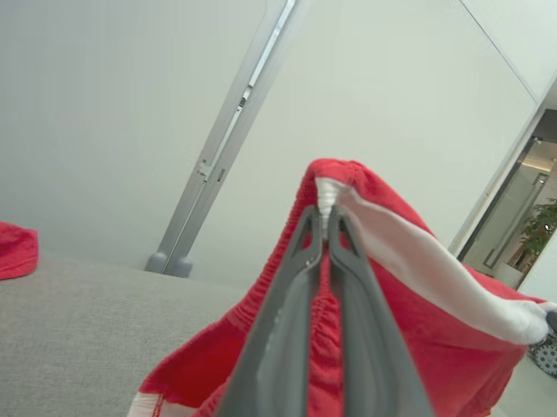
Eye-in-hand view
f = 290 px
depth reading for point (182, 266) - 31.3 inches
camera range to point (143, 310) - 15.0 inches
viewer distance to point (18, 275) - 13.7 inches
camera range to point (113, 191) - 26.8 inches
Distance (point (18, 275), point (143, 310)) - 5.4 inches
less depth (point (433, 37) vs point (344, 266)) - point (344, 266)
